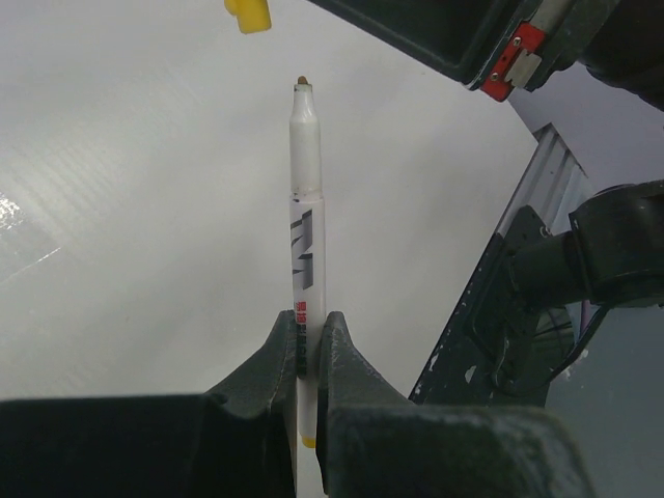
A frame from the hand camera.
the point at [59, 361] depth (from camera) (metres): 0.180
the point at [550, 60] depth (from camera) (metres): 0.108
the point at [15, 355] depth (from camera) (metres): 0.172
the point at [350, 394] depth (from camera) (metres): 0.080
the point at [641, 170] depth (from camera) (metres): 0.545
